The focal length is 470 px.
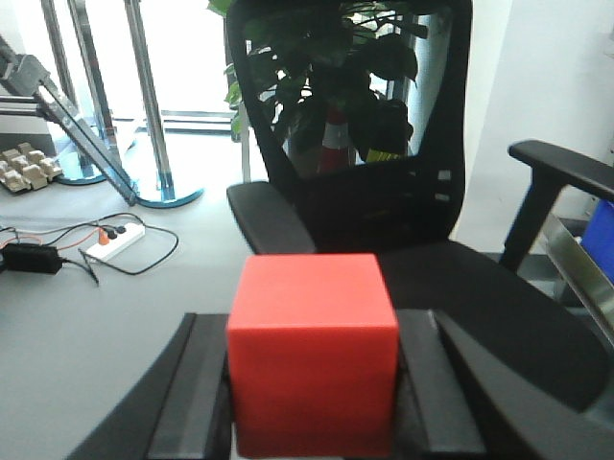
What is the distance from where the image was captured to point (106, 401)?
120.8cm

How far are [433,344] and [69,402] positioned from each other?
1347 millimetres

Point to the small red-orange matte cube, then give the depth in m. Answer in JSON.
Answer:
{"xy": [312, 350], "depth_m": 0.095}

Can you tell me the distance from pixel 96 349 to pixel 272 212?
911mm

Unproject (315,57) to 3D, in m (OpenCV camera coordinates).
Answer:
(0.022, -0.438, 1.341)

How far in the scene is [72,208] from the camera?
1997 mm

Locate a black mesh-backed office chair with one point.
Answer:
[384,201]

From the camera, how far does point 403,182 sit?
3.875 ft

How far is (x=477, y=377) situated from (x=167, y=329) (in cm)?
144.2

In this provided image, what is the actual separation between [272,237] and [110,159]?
1333 mm

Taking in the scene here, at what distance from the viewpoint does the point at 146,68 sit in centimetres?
177.8

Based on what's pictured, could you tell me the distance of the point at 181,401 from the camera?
0.275 feet

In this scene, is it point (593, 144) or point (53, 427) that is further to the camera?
point (593, 144)

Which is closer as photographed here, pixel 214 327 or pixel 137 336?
pixel 214 327

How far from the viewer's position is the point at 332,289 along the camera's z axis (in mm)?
106

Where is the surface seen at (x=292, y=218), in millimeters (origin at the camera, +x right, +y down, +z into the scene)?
(-23, 9, 721)

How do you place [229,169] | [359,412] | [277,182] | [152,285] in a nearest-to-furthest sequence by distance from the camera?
[359,412] < [277,182] < [152,285] < [229,169]

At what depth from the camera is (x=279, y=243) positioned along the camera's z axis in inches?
26.06

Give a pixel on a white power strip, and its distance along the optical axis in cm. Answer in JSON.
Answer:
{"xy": [113, 242], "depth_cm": 176.8}

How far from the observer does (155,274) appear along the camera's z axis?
163.5 centimetres
